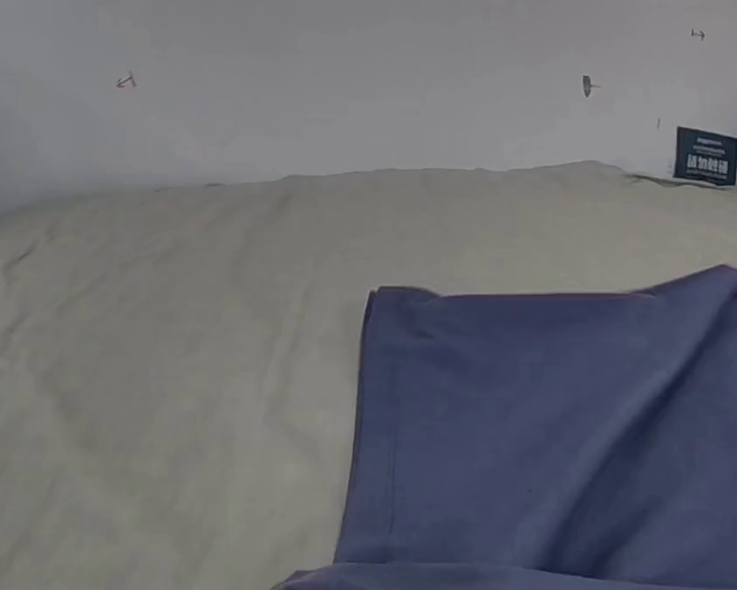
point x=637, y=33 camera distance (centimetres): 87.4
measured depth of point x=23, y=574 (centimetres): 17.7
lens-to-point x=59, y=237 distance (centimetres): 72.3
measured depth of point x=202, y=550 (centimetres): 20.1
point x=278, y=97 camera distance (centimetres): 99.4
